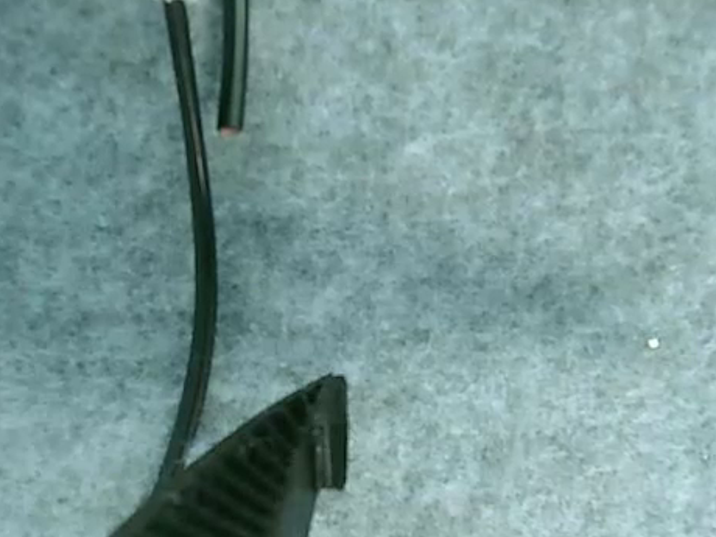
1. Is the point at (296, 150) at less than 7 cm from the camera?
no
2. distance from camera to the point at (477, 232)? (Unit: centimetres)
roughly 13.5 cm
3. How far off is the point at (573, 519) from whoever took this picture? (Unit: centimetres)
roughly 14.3 cm
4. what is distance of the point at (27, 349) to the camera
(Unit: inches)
roughly 5.5 in
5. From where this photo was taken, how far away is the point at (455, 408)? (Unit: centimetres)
roughly 14.1 cm
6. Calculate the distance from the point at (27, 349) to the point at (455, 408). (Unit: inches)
roughly 3.3 in
